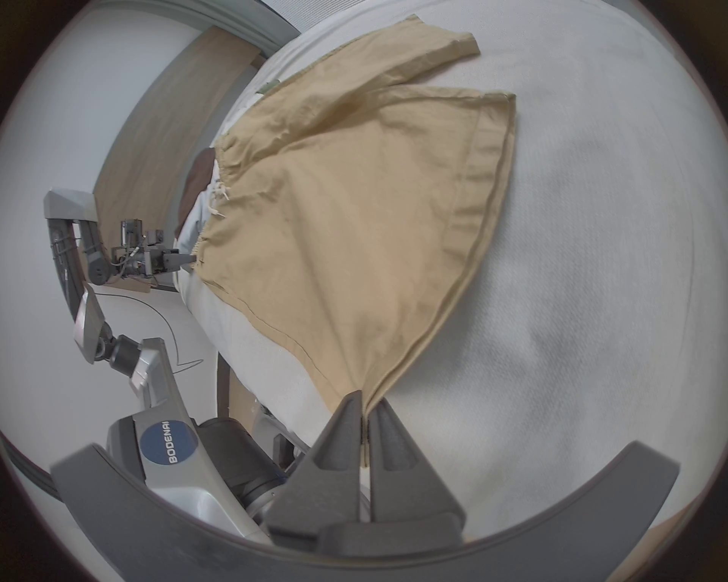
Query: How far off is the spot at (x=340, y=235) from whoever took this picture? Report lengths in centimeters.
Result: 14.5
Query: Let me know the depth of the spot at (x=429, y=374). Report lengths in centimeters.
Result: 10.8
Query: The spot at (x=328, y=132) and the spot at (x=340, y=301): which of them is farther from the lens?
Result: spot at (x=328, y=132)
